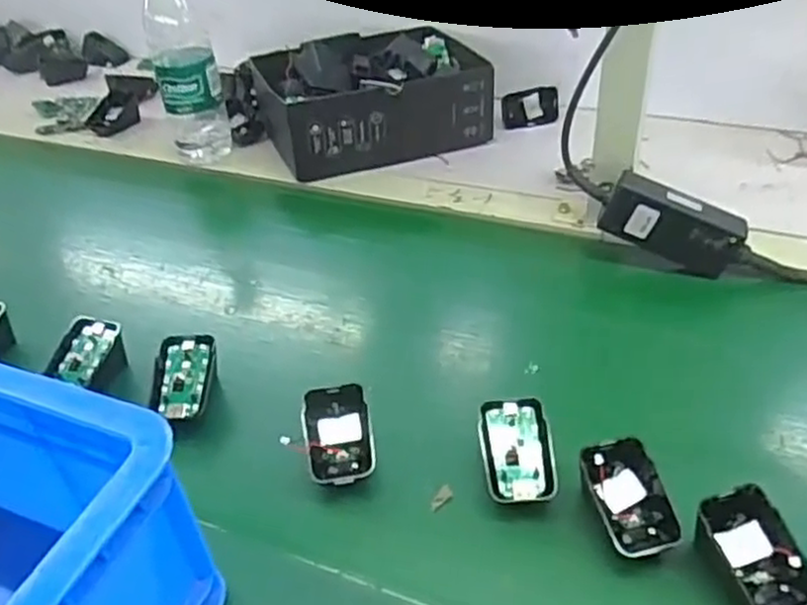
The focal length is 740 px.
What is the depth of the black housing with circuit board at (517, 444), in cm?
48.3
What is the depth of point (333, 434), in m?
0.49
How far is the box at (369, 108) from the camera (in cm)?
86.0
